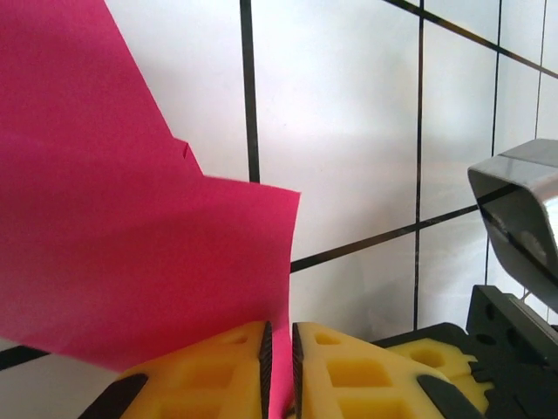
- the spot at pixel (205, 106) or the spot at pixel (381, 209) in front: spot at pixel (205, 106)
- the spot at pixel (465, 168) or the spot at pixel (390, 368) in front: spot at pixel (390, 368)
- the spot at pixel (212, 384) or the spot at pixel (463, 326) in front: spot at pixel (212, 384)
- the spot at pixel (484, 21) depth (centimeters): 20.2
